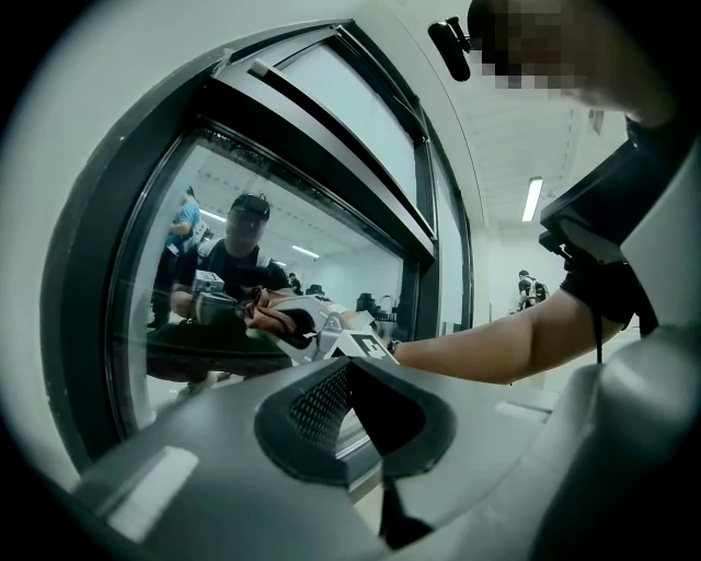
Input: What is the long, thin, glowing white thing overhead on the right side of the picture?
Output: It is a ceiling light.
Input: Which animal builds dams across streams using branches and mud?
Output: The beaver
Input: camera distance: pixel (424,242) less than the cloth located at (269,319)?
Output: no
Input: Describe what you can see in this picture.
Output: A fisheye view past dark gripper jaws shows a person with a blurred face reaching towards a dark-framed window, whose glass reflects people in a white room.
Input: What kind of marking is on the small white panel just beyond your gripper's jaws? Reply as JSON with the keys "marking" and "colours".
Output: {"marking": "blocky square marker pattern", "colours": ["black", "white"]}
